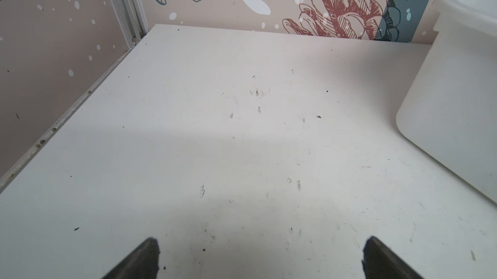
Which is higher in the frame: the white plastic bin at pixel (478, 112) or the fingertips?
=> The white plastic bin at pixel (478, 112)
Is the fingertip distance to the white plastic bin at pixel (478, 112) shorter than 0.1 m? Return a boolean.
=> False
